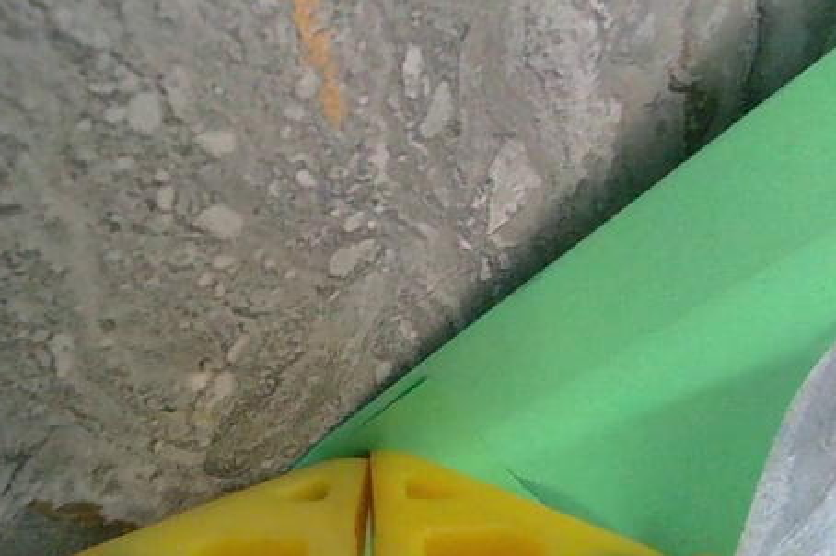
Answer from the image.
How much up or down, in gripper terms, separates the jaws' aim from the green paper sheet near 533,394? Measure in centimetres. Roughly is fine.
up 1 centimeter
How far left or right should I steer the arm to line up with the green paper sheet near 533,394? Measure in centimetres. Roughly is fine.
right 2 centimeters
